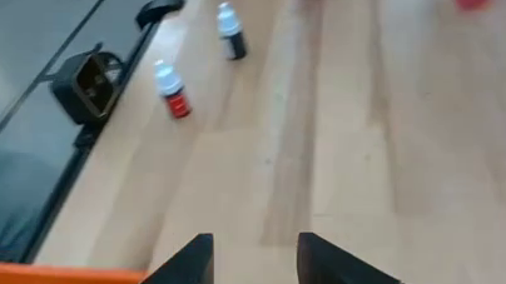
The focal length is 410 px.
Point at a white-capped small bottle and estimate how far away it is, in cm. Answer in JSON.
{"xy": [231, 33], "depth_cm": 34.8}
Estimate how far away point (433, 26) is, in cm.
31.2
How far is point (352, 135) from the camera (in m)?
0.264
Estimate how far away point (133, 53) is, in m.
0.438
